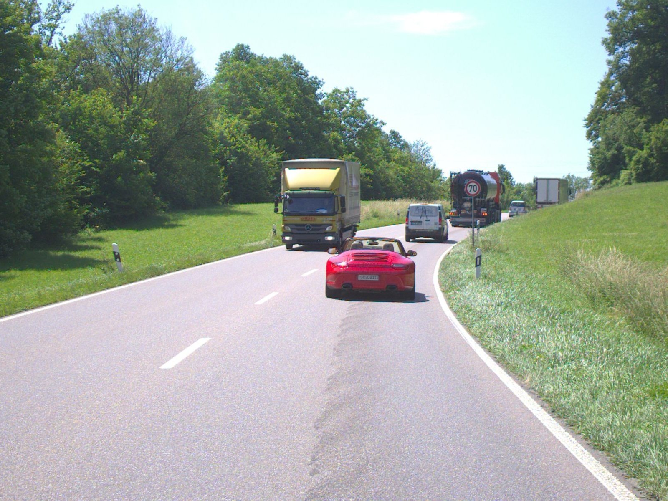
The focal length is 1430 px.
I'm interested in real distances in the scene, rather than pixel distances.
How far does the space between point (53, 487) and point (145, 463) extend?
1070 millimetres

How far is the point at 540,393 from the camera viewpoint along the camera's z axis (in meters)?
13.6

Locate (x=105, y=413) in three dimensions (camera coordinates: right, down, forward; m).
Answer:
(-1.87, 1.32, 11.73)

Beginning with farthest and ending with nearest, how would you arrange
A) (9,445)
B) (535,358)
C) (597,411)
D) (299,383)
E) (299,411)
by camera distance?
(535,358) → (299,383) → (299,411) → (597,411) → (9,445)

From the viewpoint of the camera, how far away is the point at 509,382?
14.5 m

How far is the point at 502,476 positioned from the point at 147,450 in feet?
8.26

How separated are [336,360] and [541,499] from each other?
28.1ft

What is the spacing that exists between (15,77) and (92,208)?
10935mm

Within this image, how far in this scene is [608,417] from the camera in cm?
1103

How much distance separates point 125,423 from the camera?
1111cm

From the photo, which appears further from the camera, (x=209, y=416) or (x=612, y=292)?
(x=612, y=292)

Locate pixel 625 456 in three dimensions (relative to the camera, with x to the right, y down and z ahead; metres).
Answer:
(1.95, 1.37, 9.55)

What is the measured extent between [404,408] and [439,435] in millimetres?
1468

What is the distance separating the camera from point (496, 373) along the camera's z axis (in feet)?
50.8

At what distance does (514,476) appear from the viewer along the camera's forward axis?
912 centimetres

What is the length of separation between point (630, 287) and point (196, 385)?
1731 centimetres

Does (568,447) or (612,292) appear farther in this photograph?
(612,292)

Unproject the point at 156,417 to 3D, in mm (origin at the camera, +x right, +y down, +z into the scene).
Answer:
(-1428, 1338, 11551)

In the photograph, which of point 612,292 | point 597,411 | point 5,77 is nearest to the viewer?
point 597,411

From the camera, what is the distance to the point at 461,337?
2031 cm

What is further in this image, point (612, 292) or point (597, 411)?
point (612, 292)

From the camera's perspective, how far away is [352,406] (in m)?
12.5

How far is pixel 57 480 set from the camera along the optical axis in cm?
870
